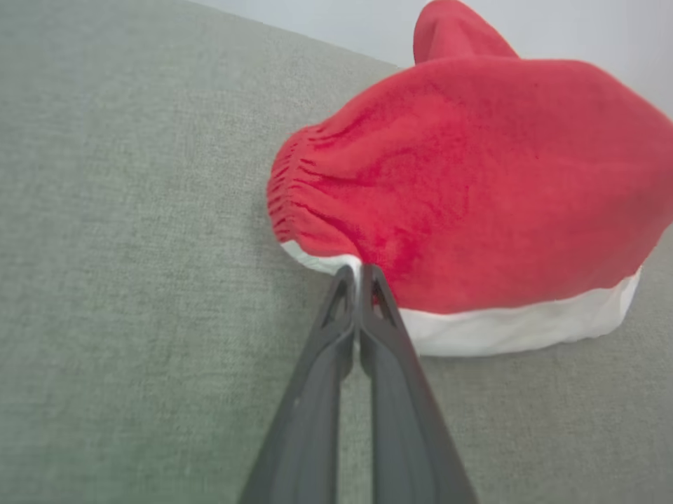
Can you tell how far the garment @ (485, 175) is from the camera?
I'd say 11.7cm.
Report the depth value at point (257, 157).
Around 17.8cm.
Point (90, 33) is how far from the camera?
Depth: 21.1cm.
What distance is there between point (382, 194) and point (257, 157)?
About 9.0cm, straight-line.
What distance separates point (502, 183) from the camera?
It's 11.6cm away.
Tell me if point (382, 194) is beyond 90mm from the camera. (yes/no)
yes
